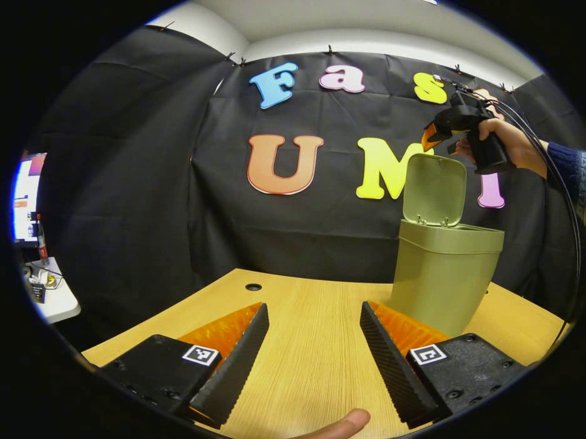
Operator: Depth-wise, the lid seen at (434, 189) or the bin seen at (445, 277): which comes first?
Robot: bin
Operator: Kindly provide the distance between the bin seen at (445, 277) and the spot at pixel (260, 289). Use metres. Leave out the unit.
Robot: 0.450
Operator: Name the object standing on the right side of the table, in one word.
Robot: Bin
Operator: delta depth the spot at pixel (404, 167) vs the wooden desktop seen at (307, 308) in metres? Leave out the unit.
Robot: 0.270
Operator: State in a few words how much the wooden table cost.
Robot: Can't tell from the photo
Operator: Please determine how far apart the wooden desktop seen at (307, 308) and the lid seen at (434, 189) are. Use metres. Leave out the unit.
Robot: 0.447
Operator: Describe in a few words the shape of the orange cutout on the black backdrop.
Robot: The letter U
